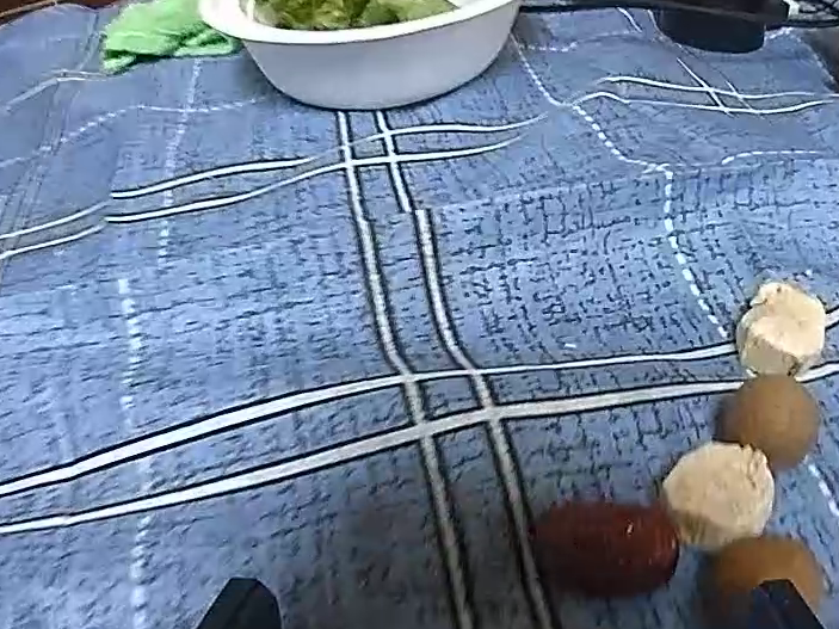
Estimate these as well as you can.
What should the robot do to move the green cloth at x=155, y=26 to where the white bowl at x=388, y=56 is? Give the distances along the camera's left/right, up/down and forward/back. Give it in centimeters. Use signs: + is right and up and forward. 14.7, -7.8, -8.9
Is the red date skinnier than 3 cm? (yes/no) Yes
compared to the white bowl at x=388, y=56, is the red date closer to or farther from the camera? closer
Picture-wise, does getting the green cloth at x=155, y=26 to the red date require moving it down or up? down
quick one: does the red date move right or left to get to the green cloth at x=155, y=26? left
